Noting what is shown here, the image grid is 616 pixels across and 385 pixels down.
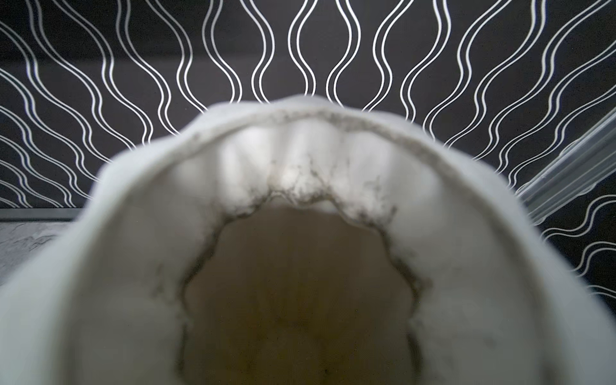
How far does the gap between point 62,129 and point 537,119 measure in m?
0.606

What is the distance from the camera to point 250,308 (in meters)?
0.116

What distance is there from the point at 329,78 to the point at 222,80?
0.117 meters

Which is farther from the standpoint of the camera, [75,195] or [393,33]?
[75,195]

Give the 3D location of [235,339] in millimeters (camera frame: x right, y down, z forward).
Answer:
(-24, 52, 80)

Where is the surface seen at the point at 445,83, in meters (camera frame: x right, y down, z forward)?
(0.159, -0.108, 0.234)

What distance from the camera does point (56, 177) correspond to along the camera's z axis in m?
0.342

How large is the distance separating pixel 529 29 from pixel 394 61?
0.388 ft

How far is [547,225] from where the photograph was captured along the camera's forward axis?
350 mm

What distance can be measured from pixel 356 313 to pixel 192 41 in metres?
0.254

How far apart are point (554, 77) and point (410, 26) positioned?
17.5cm

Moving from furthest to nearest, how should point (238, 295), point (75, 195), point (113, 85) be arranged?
point (75, 195) → point (113, 85) → point (238, 295)

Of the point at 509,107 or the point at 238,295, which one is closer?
the point at 238,295

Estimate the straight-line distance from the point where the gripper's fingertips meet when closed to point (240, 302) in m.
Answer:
0.033

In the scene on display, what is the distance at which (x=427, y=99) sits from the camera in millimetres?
247

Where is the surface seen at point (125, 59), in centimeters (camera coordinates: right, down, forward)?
(-18.1, -12.6, 22.4)

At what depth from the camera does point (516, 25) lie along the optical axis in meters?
0.197

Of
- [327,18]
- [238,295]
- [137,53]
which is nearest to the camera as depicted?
[238,295]

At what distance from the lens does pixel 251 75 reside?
0.763 feet

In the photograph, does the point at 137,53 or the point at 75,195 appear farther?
the point at 75,195

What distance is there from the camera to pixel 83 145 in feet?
0.987

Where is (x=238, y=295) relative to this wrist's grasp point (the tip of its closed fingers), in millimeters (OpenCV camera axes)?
(-31, -2, 11)

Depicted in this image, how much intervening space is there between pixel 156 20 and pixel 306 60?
143mm

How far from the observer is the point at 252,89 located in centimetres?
24.3

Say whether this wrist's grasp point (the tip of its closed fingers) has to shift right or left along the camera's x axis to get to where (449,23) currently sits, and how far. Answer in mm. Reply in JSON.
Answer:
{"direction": "right", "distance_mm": 137}

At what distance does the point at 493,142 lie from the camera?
0.946ft

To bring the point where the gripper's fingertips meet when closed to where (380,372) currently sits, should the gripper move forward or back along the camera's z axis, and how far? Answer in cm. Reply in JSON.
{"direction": "back", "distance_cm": 3.5}
